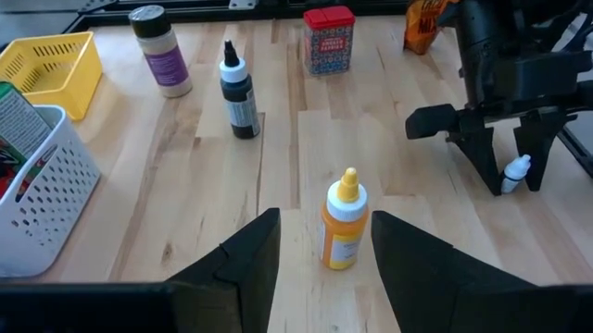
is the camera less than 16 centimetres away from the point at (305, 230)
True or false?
false

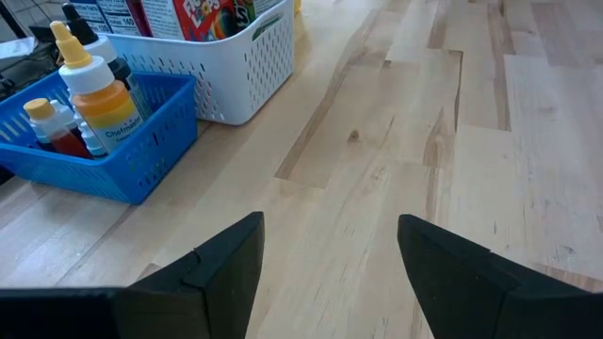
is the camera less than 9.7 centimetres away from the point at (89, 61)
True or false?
false

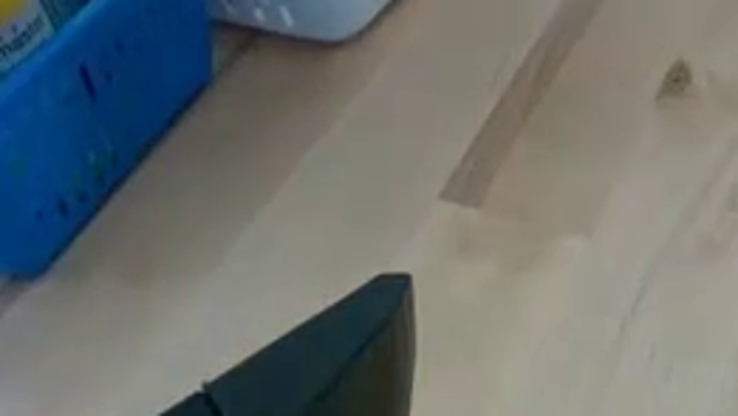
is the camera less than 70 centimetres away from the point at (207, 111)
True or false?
true

